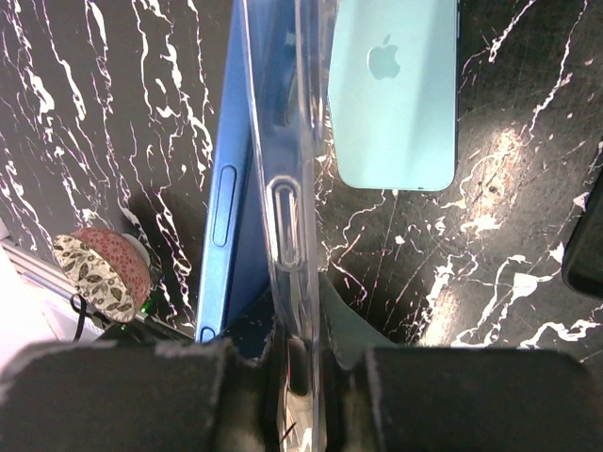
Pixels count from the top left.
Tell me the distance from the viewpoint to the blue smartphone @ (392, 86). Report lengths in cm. Close to 19.5 cm.
